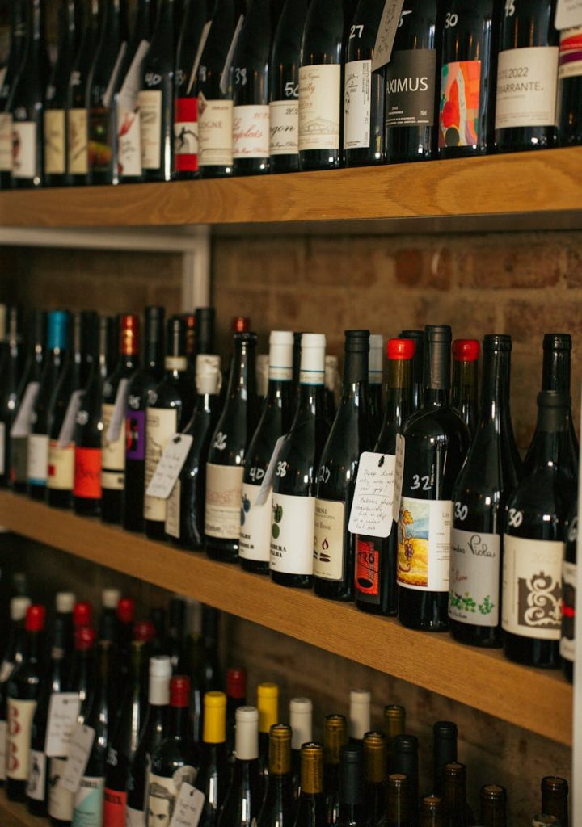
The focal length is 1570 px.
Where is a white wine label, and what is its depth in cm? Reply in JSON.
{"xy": [153, 455], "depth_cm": 181.9}
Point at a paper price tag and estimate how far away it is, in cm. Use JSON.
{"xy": [77, 757], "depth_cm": 197.4}
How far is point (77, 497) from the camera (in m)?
1.94
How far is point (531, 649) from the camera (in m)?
1.38
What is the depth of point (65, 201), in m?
1.86
